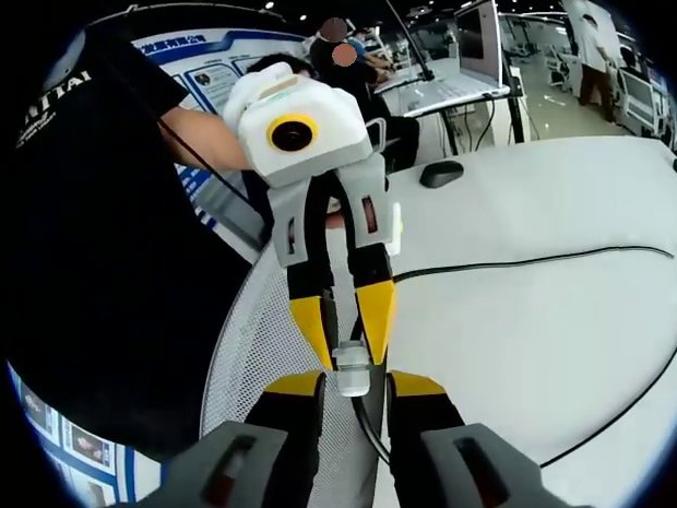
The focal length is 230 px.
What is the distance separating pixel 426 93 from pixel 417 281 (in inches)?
20.10

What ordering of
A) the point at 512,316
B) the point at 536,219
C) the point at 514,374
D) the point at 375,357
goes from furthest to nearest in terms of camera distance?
the point at 536,219 → the point at 512,316 → the point at 514,374 → the point at 375,357

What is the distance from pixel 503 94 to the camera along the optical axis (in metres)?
0.308

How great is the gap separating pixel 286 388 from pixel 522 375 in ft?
0.812

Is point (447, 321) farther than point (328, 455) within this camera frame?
Yes

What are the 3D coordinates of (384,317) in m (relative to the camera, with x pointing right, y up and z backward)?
(0.025, -0.034, -0.119)

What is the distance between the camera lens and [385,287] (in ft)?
0.400

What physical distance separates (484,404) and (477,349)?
68 millimetres

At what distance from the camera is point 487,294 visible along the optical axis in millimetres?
250

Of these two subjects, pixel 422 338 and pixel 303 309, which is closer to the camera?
pixel 303 309

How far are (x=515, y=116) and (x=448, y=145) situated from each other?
3.571ft

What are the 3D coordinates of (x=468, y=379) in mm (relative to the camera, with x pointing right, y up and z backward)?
(144, -139, -199)

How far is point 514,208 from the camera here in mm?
303

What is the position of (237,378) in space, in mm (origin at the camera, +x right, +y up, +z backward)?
(-106, -127, -197)

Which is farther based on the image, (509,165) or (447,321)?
(509,165)

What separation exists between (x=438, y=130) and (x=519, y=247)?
4.777ft

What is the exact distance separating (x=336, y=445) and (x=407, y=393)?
0.667 ft

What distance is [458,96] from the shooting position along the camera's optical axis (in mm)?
363

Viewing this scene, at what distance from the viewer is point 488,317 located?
23.2 cm

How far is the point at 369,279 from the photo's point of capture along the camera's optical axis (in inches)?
4.94

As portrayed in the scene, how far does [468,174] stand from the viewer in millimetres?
410

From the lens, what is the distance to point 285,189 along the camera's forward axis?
0.149 meters

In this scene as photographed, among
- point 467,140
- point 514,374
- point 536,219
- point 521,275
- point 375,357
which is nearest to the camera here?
point 375,357
